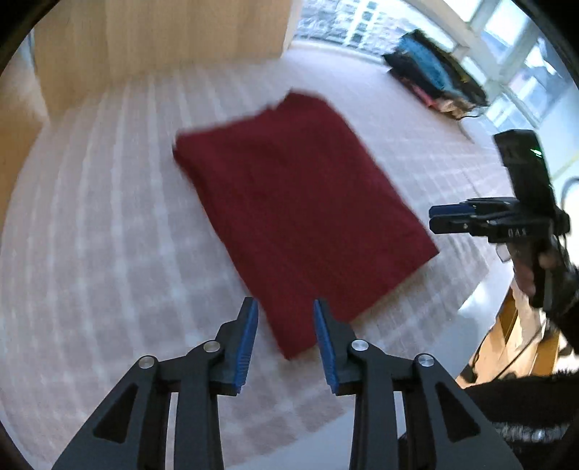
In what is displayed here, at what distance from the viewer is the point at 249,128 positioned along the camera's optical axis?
23.4cm

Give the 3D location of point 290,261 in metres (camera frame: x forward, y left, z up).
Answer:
(0.182, -0.003, -0.015)

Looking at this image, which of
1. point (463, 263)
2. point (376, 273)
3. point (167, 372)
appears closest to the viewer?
point (167, 372)

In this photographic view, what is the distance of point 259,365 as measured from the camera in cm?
15.0

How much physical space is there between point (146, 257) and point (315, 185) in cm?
17.3

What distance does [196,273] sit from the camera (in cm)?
16.8

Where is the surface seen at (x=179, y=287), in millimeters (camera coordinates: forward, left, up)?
(160, 86, -35)

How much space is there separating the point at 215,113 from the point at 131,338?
273 mm

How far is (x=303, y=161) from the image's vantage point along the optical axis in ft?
0.74

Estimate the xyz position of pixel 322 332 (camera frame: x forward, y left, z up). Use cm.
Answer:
(8.8, -1.5, -3.8)

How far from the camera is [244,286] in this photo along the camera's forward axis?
6.80 inches

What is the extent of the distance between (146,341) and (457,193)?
1.570ft

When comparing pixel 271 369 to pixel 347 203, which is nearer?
pixel 271 369

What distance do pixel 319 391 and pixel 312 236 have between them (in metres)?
0.13

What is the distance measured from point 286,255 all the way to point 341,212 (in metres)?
0.07

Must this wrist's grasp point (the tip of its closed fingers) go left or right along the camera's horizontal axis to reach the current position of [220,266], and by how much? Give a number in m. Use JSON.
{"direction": "left", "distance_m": 0.054}

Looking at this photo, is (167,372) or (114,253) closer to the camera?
(167,372)

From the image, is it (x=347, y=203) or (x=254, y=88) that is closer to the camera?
(x=347, y=203)

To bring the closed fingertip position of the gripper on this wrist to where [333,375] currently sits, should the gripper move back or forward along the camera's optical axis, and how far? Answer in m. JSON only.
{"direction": "back", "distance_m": 0.065}

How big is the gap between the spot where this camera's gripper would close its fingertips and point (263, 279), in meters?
0.04

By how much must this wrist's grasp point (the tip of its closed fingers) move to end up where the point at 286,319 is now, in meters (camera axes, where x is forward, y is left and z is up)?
(0.032, 0.000, -0.023)

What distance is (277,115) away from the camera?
25.4 centimetres

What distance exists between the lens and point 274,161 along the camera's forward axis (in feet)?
0.72

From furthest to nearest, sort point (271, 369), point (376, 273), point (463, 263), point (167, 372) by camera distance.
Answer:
point (463, 263) > point (376, 273) > point (271, 369) > point (167, 372)

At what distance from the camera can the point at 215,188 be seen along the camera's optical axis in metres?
0.19

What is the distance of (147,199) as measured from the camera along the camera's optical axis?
182 mm

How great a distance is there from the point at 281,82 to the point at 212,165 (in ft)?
0.78
